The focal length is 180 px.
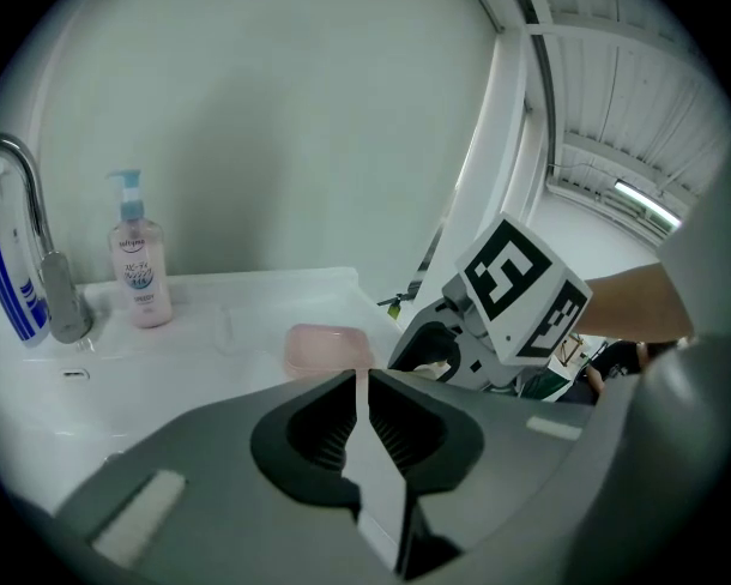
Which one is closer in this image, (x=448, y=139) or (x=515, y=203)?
(x=448, y=139)

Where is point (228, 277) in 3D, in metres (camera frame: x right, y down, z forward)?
(-0.218, -0.022, 0.246)

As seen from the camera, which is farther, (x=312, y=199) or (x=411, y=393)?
(x=312, y=199)

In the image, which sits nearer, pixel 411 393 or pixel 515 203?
pixel 411 393

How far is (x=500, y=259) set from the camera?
0.103 m

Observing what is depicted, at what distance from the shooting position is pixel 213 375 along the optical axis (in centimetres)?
17.6

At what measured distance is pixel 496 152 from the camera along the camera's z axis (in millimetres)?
695

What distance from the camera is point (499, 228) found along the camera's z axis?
0.349 ft

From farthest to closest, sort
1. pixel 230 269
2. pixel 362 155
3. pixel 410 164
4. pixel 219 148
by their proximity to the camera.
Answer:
pixel 410 164, pixel 362 155, pixel 230 269, pixel 219 148

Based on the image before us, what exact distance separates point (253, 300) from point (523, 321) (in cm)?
33.7

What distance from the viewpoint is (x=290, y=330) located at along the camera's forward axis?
0.247 m

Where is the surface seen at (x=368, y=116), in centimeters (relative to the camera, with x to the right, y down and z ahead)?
(0.9, -52.1, 40.5)

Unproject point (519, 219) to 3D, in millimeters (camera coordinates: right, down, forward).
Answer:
(1538, -711, 1403)

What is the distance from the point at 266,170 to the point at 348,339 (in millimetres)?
421

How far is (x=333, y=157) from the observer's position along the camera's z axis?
427mm

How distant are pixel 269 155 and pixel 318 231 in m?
0.254

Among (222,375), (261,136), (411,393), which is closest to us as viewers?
(411,393)

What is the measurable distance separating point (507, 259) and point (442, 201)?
0.963 m

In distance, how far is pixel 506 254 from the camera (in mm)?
98

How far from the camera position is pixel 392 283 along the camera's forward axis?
3.166ft

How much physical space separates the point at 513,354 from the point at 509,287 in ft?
0.129

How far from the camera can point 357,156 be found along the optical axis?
0.465m

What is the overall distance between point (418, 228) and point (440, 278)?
1.227 feet
